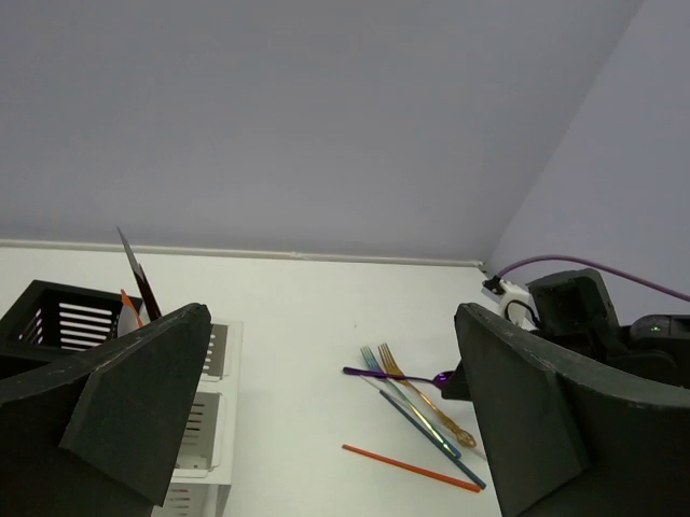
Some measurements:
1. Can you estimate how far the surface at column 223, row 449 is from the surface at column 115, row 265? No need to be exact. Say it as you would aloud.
forty-five centimetres
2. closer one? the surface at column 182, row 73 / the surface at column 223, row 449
the surface at column 223, row 449
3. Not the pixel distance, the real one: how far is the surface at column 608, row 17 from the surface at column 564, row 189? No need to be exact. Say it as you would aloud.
thirty-four centimetres
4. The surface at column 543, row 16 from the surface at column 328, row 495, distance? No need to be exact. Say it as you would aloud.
eighty-five centimetres
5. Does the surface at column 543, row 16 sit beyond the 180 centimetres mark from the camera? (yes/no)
no
